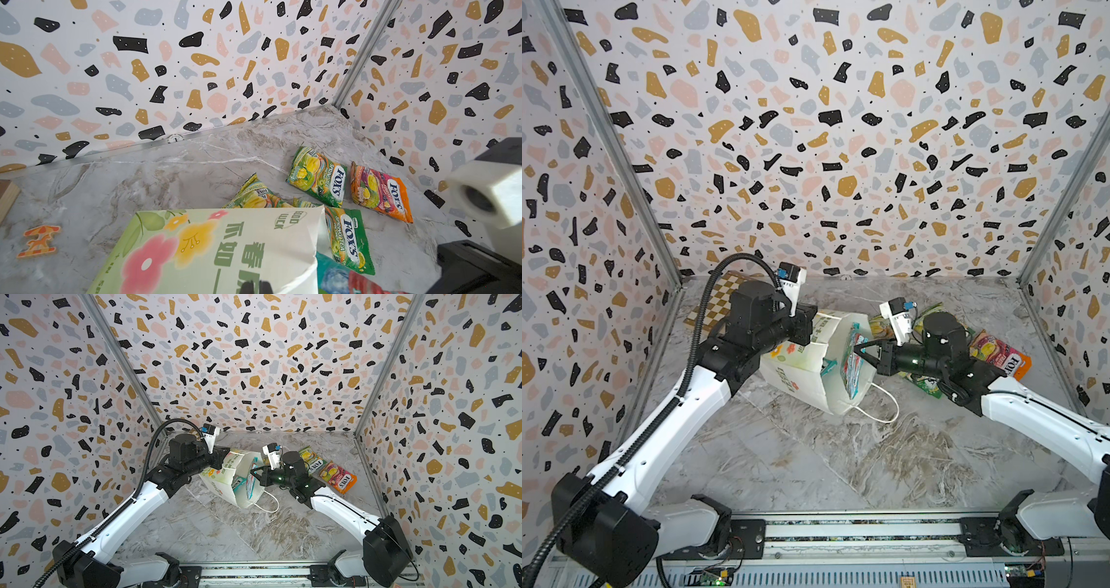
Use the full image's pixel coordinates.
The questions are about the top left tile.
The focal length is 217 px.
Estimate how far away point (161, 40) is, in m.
0.401
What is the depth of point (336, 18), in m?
0.577
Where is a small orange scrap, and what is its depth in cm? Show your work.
Location: (38, 239)
Edges: (37, 227), (40, 255)
Span in pixels = √((40 - 37)² + (255 - 227)²) = 28 px
Real span ≈ 4.5 cm
Depth = focal length × real span / span in pixels = 217 × 4.5 / 28 = 34.9 cm
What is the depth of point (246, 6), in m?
0.439
